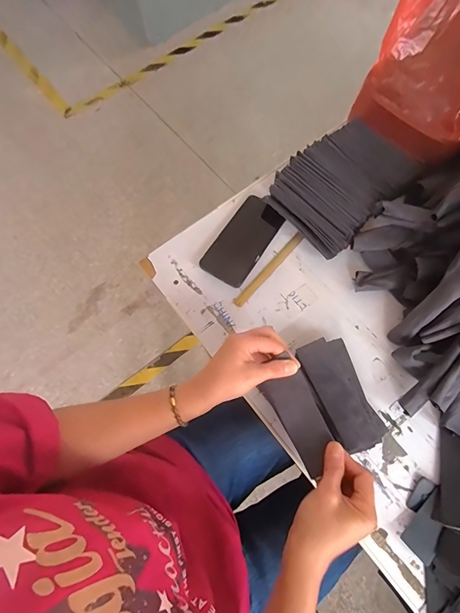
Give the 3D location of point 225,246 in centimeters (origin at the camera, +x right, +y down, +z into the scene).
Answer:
(-0.4, -9.7, 57.5)

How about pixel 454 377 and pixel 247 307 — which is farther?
pixel 247 307

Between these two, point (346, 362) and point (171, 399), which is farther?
point (346, 362)

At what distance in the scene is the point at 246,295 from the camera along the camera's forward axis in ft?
1.801

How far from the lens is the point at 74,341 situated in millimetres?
1390

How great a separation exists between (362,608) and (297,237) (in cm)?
115.3

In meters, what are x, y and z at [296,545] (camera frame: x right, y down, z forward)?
(0.068, 0.242, 0.328)

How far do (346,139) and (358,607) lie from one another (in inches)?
50.82

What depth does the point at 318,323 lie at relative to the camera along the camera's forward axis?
522 millimetres

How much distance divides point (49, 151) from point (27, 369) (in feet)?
3.883

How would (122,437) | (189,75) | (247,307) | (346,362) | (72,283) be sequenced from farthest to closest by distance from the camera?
(189,75)
(72,283)
(247,307)
(346,362)
(122,437)

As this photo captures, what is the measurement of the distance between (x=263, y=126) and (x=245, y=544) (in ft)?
5.857

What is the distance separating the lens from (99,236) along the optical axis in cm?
156.4

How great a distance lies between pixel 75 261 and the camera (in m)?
1.523

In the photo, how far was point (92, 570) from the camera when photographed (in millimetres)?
231

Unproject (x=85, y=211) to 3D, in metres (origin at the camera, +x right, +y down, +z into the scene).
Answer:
(-0.647, -0.426, 1.640)

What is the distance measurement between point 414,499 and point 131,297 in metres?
1.248

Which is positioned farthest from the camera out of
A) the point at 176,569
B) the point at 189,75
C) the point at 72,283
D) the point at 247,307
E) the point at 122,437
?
the point at 189,75

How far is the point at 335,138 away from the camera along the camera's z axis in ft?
2.024

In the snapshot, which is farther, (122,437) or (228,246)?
(228,246)

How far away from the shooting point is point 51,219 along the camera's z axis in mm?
1641

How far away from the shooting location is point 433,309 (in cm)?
42.8

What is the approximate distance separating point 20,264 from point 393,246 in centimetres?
155.7
